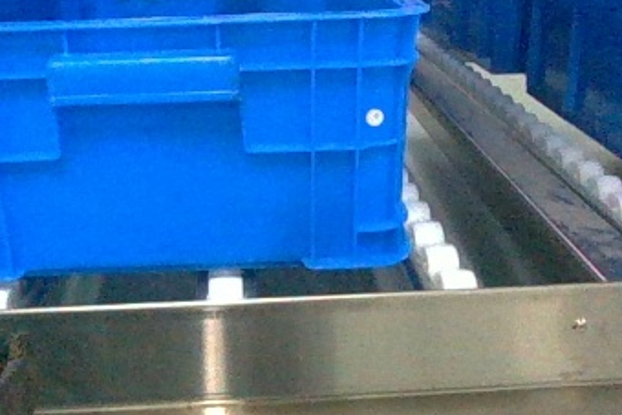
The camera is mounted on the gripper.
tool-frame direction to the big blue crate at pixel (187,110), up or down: down
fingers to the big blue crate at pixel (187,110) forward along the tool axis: 312 millimetres
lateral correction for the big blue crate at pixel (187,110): left
